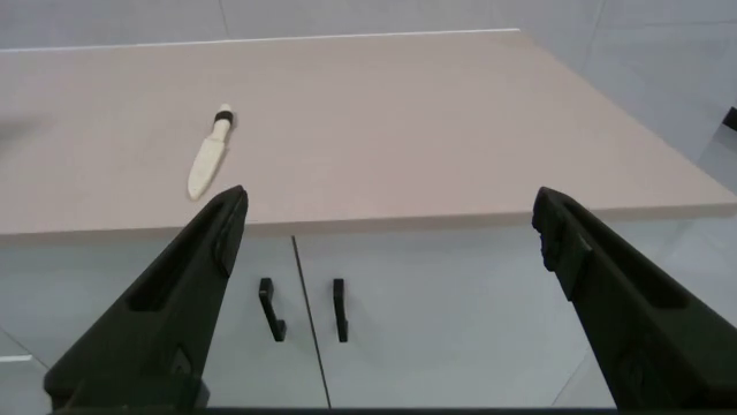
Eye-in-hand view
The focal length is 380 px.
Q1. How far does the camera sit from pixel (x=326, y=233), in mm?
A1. 353 millimeters

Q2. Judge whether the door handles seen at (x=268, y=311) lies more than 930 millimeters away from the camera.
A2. nope

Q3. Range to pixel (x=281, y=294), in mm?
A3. 449 millimeters

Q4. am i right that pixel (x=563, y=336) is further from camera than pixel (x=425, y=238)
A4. yep

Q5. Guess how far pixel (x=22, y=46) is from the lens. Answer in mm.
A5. 782 millimeters

